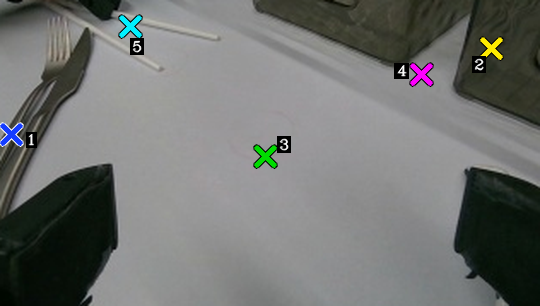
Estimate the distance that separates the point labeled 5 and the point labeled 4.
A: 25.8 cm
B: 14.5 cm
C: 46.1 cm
A
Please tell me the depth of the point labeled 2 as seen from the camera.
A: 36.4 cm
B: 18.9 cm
B
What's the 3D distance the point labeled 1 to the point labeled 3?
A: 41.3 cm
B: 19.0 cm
B
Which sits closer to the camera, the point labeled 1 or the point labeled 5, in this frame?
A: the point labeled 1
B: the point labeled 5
A
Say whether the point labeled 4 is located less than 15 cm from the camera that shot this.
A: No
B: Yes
A
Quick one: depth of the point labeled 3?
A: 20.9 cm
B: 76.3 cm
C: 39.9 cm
A
